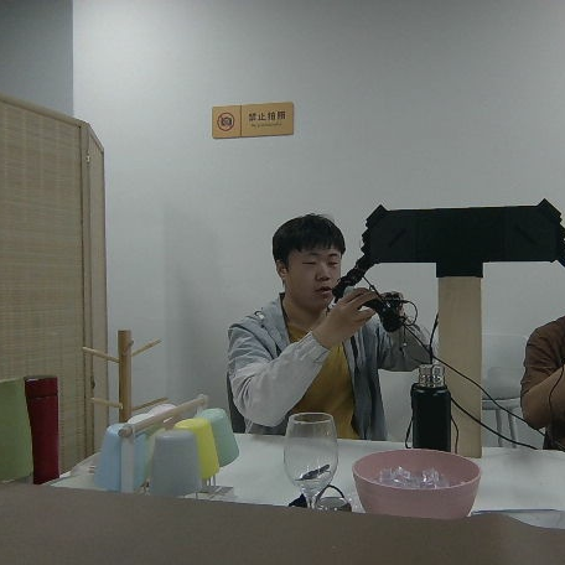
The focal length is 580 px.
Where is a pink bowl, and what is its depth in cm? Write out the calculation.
Pixel: (441, 502)
Edge pixels: (355, 478), (477, 487)
Span in pixels = sqrt((477 - 355)^2 + (487 - 478)^2) = 122 px
True span ≈ 17.5 cm
Distance = focal length * true span / span in pixels = 580 * 17.5 / 122 = 83.2 cm
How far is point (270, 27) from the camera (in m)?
2.683
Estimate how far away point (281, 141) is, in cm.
268.2
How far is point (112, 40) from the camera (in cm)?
282.8
